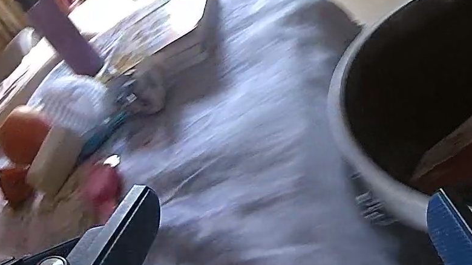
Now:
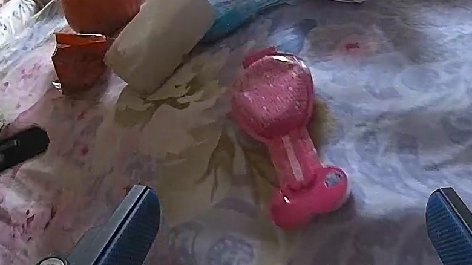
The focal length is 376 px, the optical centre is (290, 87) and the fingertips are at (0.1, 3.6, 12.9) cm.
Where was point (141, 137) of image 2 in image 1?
[50, 222]
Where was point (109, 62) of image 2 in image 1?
[29, 182]
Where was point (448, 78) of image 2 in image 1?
[180, 150]
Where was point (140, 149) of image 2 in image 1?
[50, 230]
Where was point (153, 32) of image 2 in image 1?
[47, 159]
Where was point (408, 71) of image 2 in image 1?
[165, 151]
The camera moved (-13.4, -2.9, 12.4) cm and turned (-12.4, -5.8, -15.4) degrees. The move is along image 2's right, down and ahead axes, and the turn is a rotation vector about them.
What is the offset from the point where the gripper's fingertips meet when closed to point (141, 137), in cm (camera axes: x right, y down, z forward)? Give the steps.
In image 1: (50, 222)
Lens distortion: too large to triangulate
Estimated depth ~ 21.7 cm
Right of the camera ~ -9.2 cm
Down from the camera ~ 3.0 cm
From the fingertips = (right, down, depth) - fingertips = (-9.2, 3.0, 21.7) - (0.1, 3.6, 12.9) = (-9.3, -0.6, 8.8) cm
Between the fingers? no
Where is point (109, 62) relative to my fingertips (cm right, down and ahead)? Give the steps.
In image 1: (29, 182)
Lens distortion: too large to triangulate
Estimated depth ~ 23.4 cm
Right of the camera ~ -12.3 cm
Down from the camera ~ -1.8 cm
From the fingertips = (right, down, depth) - fingertips = (-12.3, -1.8, 23.4) - (0.1, 3.6, 12.9) = (-12.4, -5.4, 10.5) cm
Between the fingers? no
